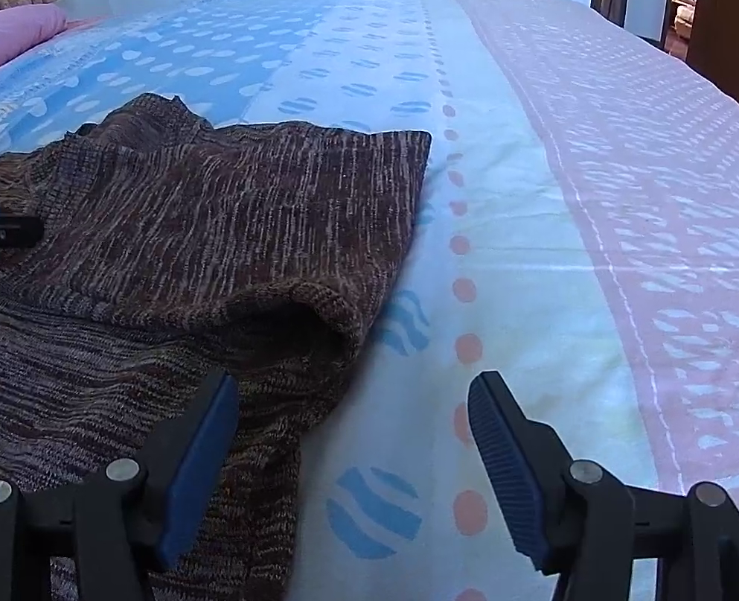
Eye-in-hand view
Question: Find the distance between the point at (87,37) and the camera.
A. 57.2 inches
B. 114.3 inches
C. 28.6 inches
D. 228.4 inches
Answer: C. 28.6 inches

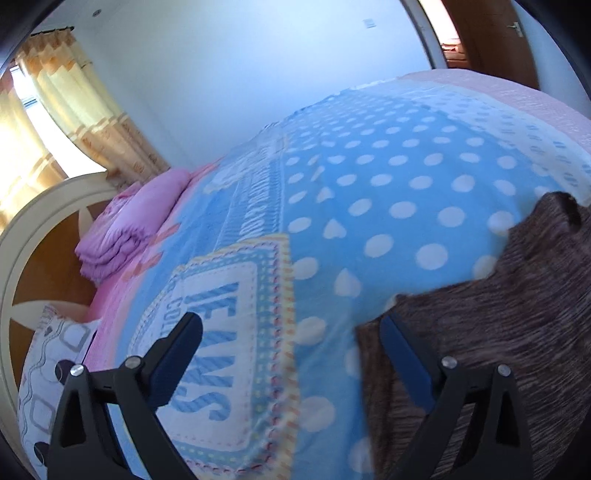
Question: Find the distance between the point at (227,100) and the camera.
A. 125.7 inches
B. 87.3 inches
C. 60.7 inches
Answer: C. 60.7 inches

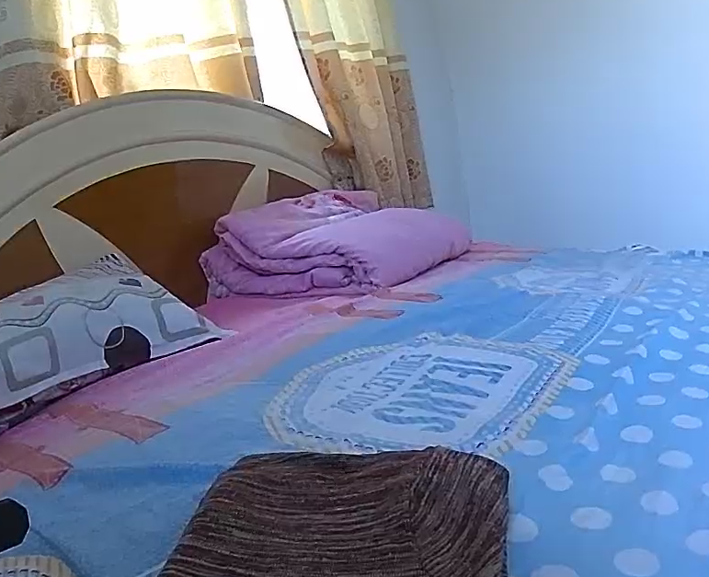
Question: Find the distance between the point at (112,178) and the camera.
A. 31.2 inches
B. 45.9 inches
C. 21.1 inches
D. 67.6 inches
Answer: B. 45.9 inches

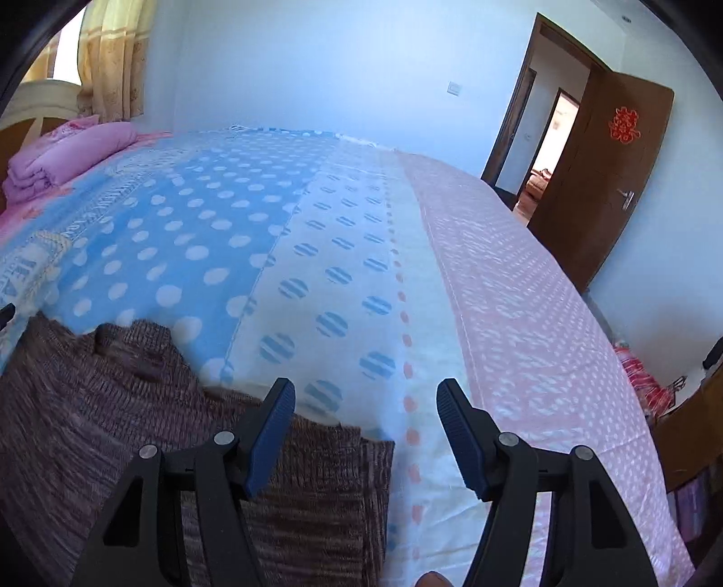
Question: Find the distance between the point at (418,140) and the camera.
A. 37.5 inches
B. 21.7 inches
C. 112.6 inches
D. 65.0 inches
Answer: D. 65.0 inches

